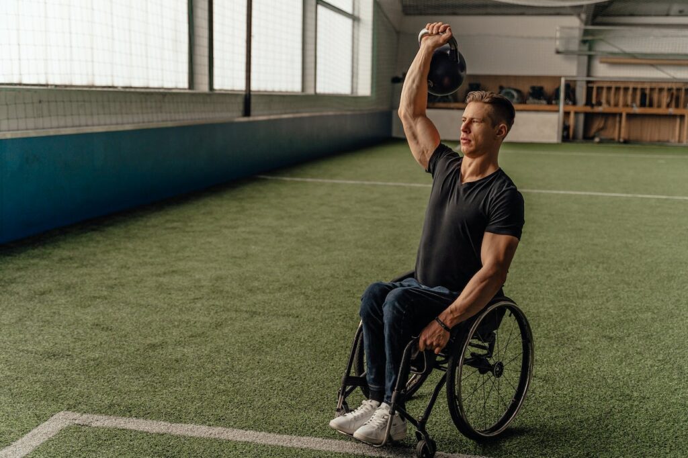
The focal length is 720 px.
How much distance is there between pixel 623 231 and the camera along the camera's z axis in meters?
6.15

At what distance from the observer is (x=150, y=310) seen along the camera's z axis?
3.77 meters

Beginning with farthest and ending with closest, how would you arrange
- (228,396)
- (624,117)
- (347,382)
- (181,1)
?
(624,117) > (181,1) > (228,396) > (347,382)

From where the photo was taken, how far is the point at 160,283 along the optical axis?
14.1ft

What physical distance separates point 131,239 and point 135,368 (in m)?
2.66

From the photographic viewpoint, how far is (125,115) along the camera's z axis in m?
6.93

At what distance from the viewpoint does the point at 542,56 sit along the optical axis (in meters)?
18.6

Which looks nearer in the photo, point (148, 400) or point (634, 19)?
point (148, 400)

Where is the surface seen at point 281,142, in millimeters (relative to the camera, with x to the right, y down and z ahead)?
(-934, -1307, 10844)

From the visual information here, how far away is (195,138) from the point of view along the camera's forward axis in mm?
8172

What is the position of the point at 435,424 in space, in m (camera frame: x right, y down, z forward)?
(0.32, 0.68, 2.50)

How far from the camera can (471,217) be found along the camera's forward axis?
2248mm

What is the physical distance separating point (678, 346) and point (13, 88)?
4755 millimetres

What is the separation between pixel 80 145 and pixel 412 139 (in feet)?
14.3

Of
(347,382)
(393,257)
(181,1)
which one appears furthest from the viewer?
(181,1)

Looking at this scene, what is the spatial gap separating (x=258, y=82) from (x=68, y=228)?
17.6ft

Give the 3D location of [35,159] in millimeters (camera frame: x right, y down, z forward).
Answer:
(-2382, -538, 5582)

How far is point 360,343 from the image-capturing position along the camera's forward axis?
8.00 feet

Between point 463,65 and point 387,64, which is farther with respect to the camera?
point 387,64

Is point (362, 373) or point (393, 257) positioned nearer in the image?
point (362, 373)

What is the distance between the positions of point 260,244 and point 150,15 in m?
3.43

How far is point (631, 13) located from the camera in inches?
716

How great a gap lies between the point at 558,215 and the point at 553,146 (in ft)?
34.7
